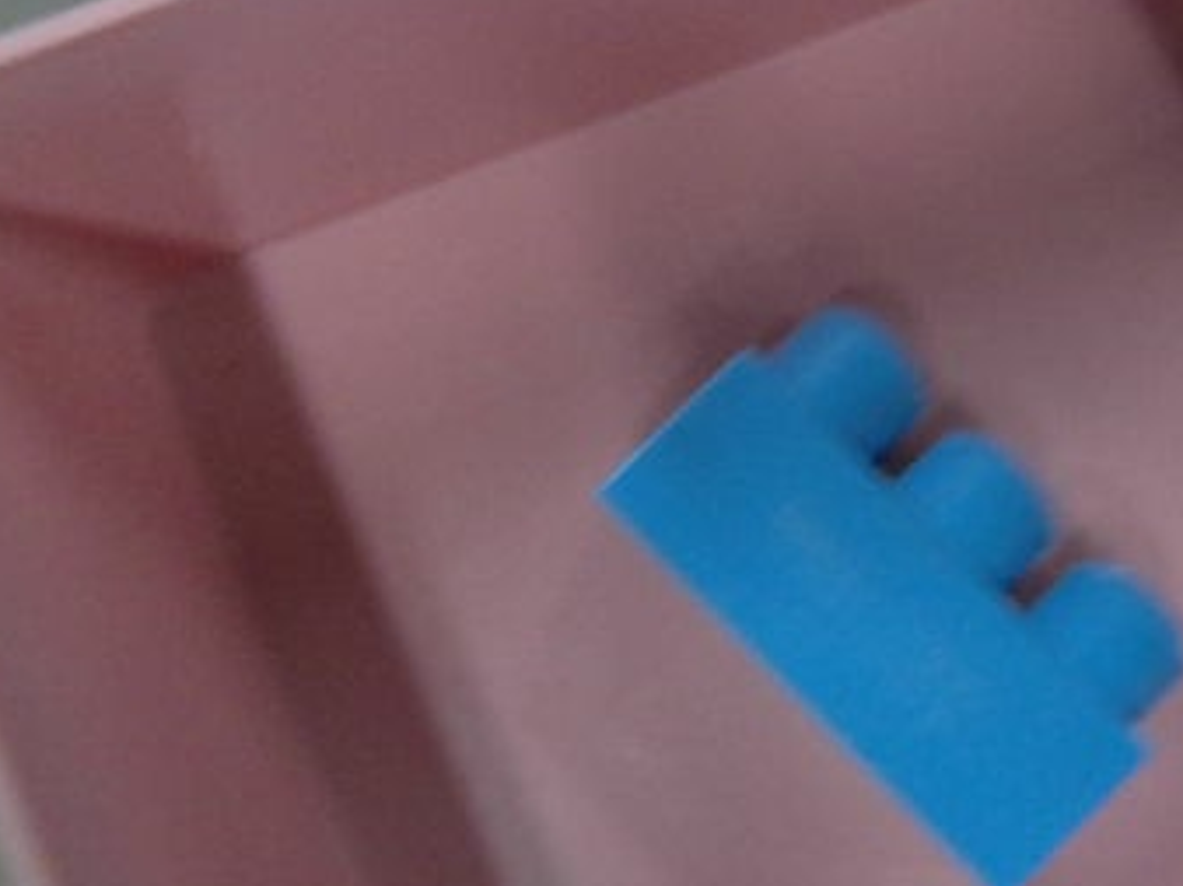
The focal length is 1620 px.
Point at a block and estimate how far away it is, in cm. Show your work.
Location: (866, 579)
Opposite edges: (710, 383), (1116, 789)
Size in pixels = sqrt((1116 - 710)^2 + (789 - 383)^2) = 574 px
True size: about 9.6 cm
Depth = focal length * true size / size in pixels = 1620 * 9.6 / 574 = 27.1 cm
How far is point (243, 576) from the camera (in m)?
0.309
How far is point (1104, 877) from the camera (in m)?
0.304
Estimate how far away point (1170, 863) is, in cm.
30.4
